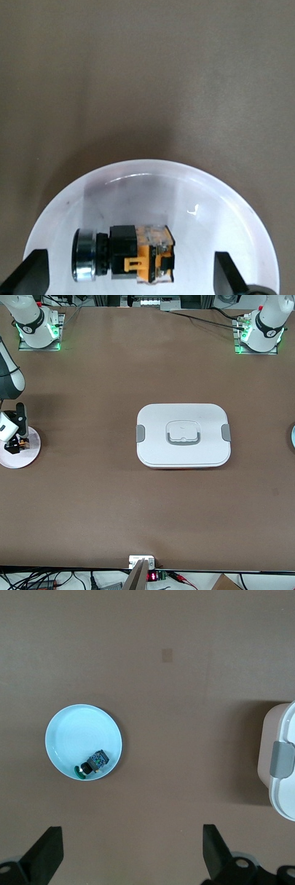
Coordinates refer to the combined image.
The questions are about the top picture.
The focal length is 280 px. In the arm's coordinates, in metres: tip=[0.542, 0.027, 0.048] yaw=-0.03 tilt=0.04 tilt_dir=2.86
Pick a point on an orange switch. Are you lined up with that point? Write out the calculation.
Orange switch: at (125, 254)
Where the gripper would land: (136, 243)
Error right in the image: about -0.008 m
Error up in the image: about -0.005 m
Image right, in the arm's axes = (cos(yaw), sin(yaw)) = (cos(-0.03), sin(-0.03)) = (1.000, -0.030)
Image up, in the arm's axes = (-sin(yaw), cos(yaw)) = (0.030, 1.000)
Move = error right * image right + error up * image up = -0.008 * (1.000, -0.030) + (-0.005) * (0.030, 1.000) = (-0.008, -0.005) m
New position = tip + move = (0.542, 0.027) + (-0.008, -0.005) = (0.534, 0.022) m
Length of the move = sqrt((-0.008)^2 + (-0.005)^2) = 0.009 m
Lined up (within 0.02 m)? 0.009 < 0.02, so yes
